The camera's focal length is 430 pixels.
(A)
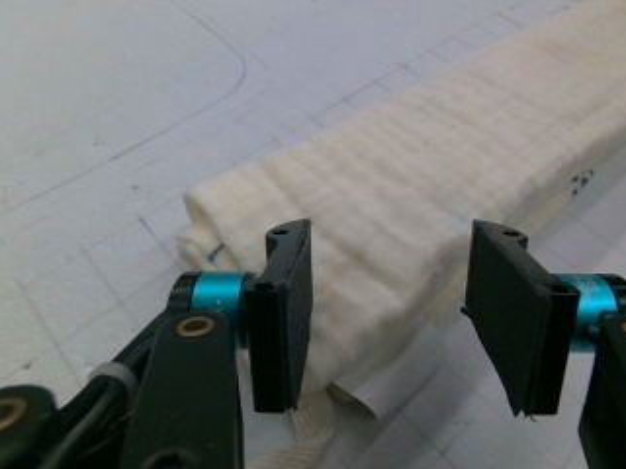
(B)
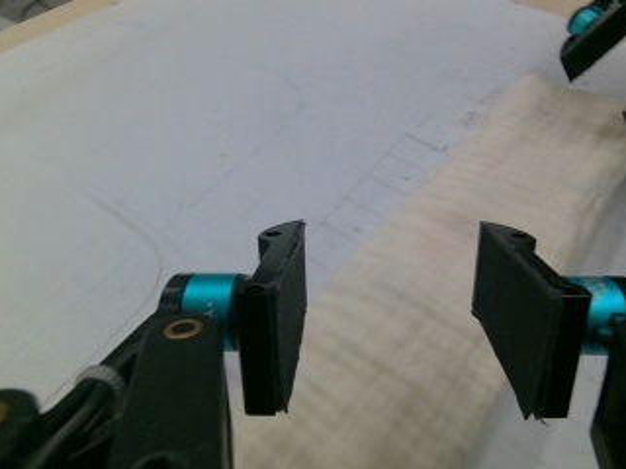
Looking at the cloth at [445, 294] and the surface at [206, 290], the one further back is the cloth at [445, 294].
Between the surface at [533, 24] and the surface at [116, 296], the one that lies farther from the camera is the surface at [533, 24].
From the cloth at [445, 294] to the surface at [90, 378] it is 0.146 metres.
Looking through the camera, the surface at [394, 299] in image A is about 0.096 metres away.
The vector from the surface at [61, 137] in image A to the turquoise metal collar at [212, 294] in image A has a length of 0.132 metres.
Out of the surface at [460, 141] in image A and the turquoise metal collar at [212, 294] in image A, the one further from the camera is the surface at [460, 141] in image A.
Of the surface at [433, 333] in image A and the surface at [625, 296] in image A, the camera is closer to the surface at [625, 296] in image A.
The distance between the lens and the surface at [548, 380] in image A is 0.066 metres.
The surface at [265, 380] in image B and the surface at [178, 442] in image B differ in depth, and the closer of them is the surface at [178, 442] in image B.
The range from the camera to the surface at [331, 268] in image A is 0.102 metres.
